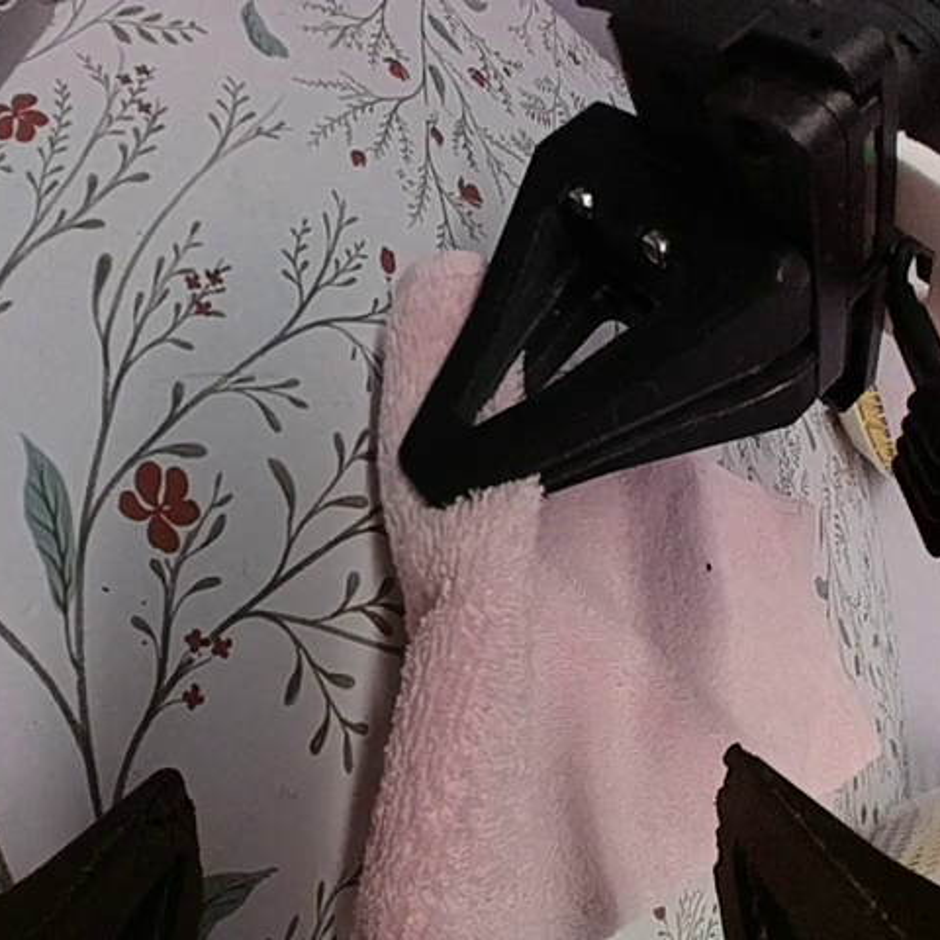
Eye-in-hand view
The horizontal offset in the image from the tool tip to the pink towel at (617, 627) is 1.8 in right.
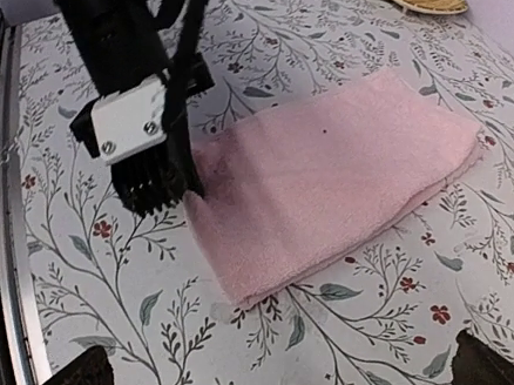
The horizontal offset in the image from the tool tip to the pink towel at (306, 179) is 0.9 in right.
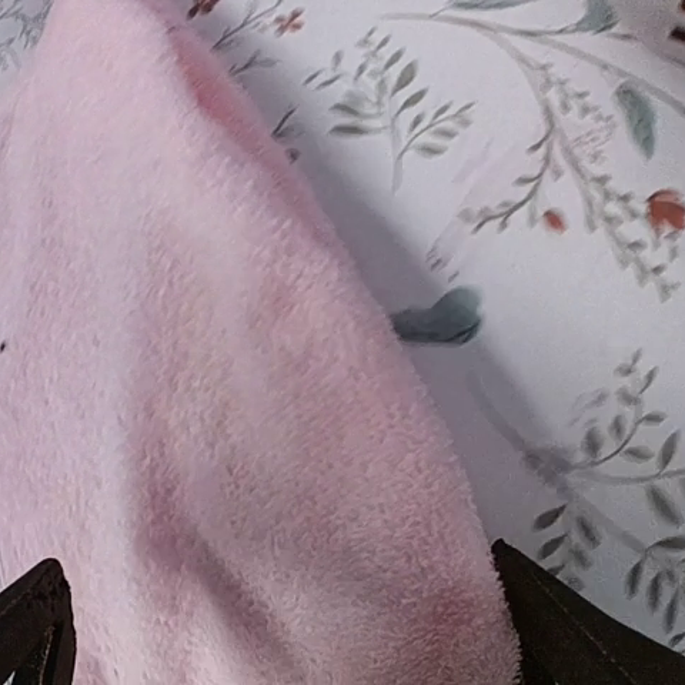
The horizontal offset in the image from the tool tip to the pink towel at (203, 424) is 0.7 in left.
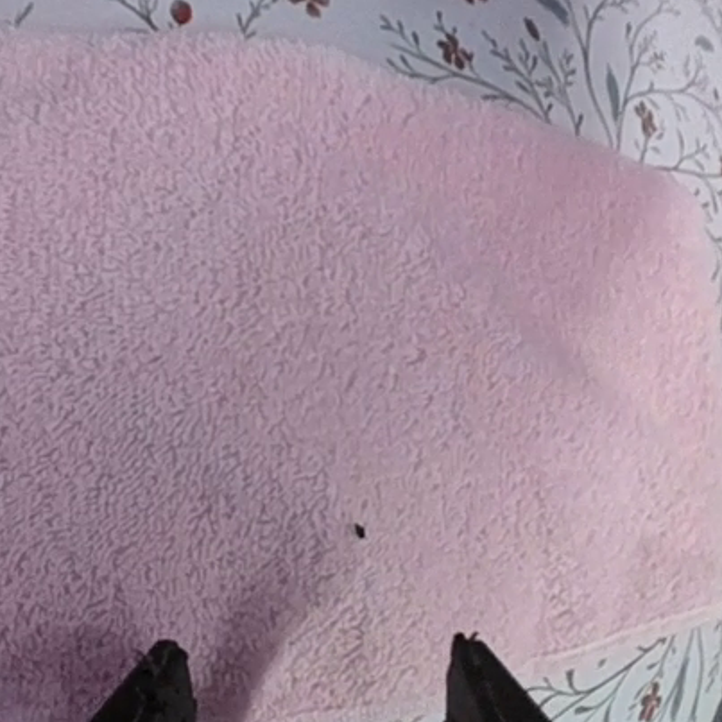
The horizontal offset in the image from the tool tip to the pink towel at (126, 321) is 1.4 in left.
